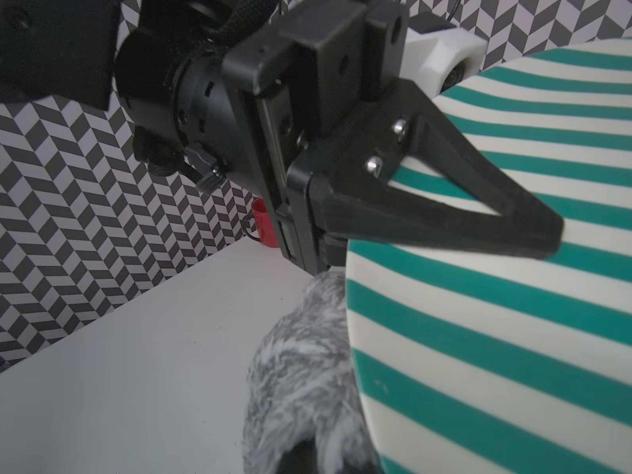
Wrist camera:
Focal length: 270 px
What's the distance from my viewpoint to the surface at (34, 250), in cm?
38.8 cm
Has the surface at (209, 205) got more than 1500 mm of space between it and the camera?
no
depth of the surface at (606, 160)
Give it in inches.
4.0 in
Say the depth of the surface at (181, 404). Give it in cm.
33.8 cm
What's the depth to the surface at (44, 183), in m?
0.373 m
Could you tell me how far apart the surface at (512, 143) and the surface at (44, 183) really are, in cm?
55.0 cm
